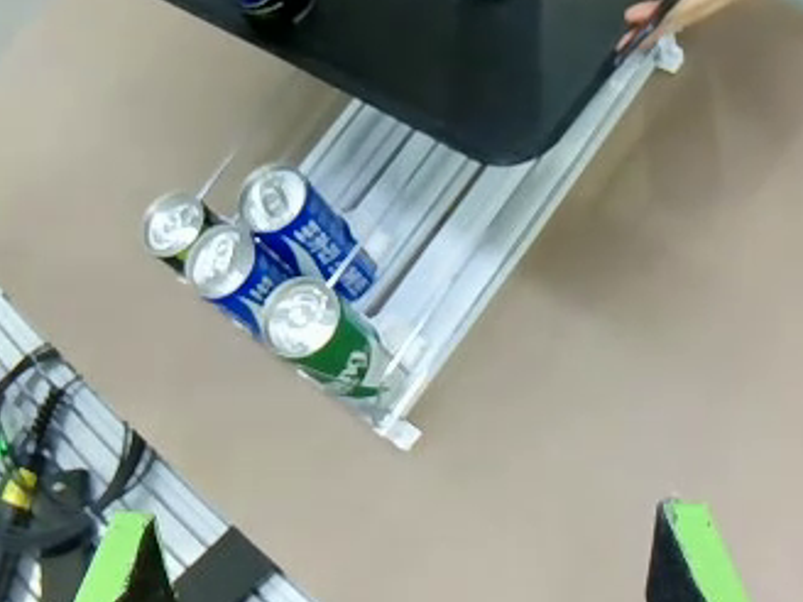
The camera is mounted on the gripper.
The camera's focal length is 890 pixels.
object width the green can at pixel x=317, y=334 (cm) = 5
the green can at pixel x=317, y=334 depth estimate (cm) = 52
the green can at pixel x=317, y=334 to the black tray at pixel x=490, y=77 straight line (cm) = 18
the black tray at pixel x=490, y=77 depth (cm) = 53
